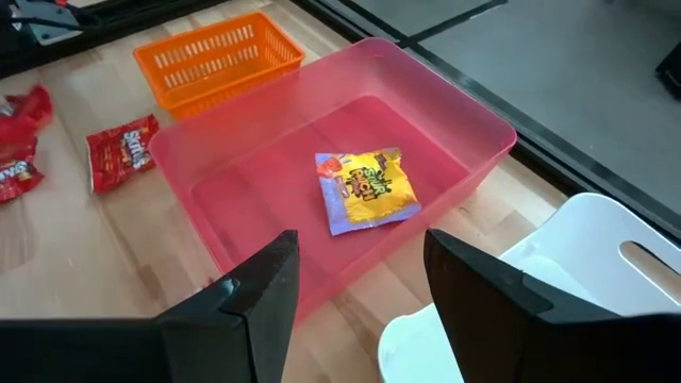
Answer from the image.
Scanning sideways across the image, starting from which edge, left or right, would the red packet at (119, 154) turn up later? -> right
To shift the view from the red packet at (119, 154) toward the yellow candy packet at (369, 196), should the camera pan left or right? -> right
